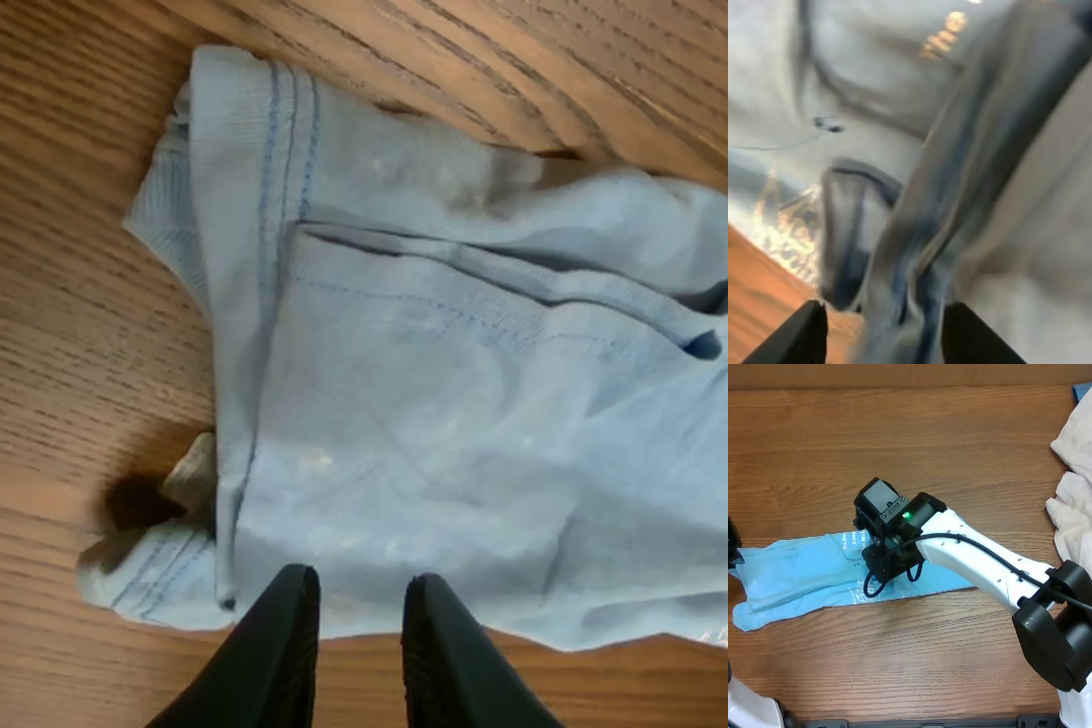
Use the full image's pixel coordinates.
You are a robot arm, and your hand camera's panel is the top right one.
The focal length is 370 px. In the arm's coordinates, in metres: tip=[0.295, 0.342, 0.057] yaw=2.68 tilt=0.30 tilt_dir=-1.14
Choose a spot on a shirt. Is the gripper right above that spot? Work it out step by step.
Shirt: pixel (1089, 211)
Spot straight below the gripper: (906, 264)
Gap right in the image ≈ 0.063 m
Gap up in the image ≈ 0.018 m
Image right, in the arm's axes = (cos(yaw), sin(yaw)) = (cos(2.68), sin(2.68)) = (-0.895, 0.445)
Image up, in the arm's axes = (-sin(yaw), cos(yaw)) = (-0.445, -0.895)
Move = gap right · image right + gap up · image up = 0.063 · (-0.895, 0.445) + 0.018 · (-0.445, -0.895) = (-0.064, 0.012) m
New position = tip + move = (0.295, 0.342) + (-0.064, 0.012) = (0.231, 0.354) m
Length of the move = √((-0.064)² + 0.012²) = 0.065 m
Lined up (within 0.02 m)? 0.065 ≥ 0.02, so no
